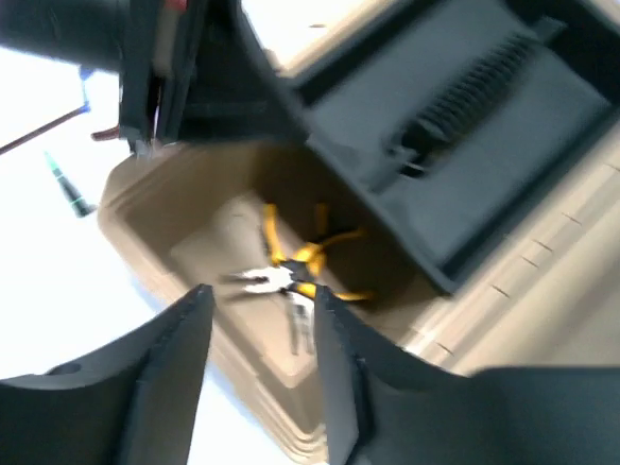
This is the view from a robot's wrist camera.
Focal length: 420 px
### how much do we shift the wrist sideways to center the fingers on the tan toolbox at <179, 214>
From here, 8.8 cm to the left.

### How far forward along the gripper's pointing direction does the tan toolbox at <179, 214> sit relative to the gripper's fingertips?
18.4 cm more.

